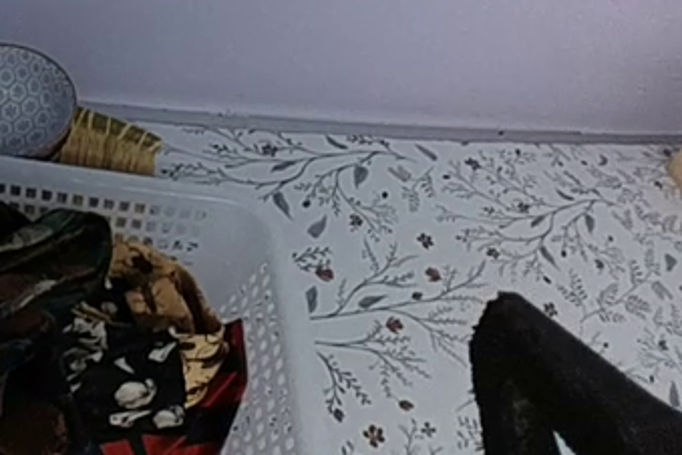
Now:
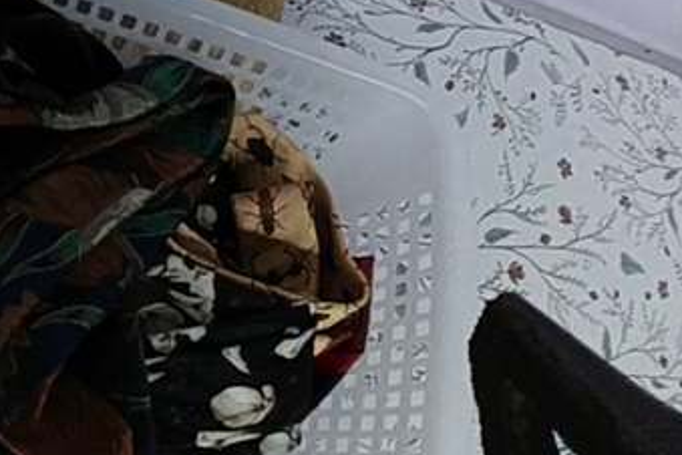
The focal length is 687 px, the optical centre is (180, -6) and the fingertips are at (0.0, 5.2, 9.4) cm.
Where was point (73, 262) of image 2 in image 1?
[9, 316]
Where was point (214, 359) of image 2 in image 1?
[110, 369]
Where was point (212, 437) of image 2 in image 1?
[119, 417]
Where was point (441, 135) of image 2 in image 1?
[265, 223]
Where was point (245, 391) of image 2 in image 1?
[134, 384]
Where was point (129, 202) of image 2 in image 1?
[41, 286]
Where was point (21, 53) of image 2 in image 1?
out of view
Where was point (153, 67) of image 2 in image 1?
[48, 215]
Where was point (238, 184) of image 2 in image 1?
[128, 285]
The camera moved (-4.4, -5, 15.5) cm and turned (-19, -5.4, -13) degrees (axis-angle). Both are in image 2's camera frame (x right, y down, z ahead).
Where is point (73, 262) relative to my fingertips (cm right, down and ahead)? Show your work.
Match in image 1: (9, 316)
Lens distortion: too large to triangulate
Depth ≈ 19.4 cm
Right of the camera ≈ -3.2 cm
Down from the camera ≈ 8.1 cm
Offset = (right, down, depth) - fingertips = (-3.2, 8.1, 19.4) - (0.0, 5.2, 9.4) = (-3.2, 2.9, 10.0) cm
Would closing now pinch that exact spot? no
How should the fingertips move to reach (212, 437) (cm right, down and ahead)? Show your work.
Match in image 1: (119, 417)
Lens distortion: large, but it mostly cancels out here
Without the rotation = (119, 417) rotated by (19, 5.4, 13) degrees = (130, 134)
Shift in y = 134 - 437 = -303 px
Pixels from centre = 134 - (-6) = 140 px
Depth = (focal length × move down - pixels from centre × move ahead) / shift = (687 × (-5) - 140 × 15.5) / (-303) = (-3435 - 2170) / (-303) = -5605 / (-303) = 18.5 cm
Right of the camera ≈ 1.0 cm
Down from the camera ≈ 13.9 cm
Offset = (right, down, depth) - fingertips = (1.0, 13.9, 18.5) - (0.0, 5.2, 9.4) = (1.0, 8.7, 9.1) cm
Would closing now pinch that exact spot? no
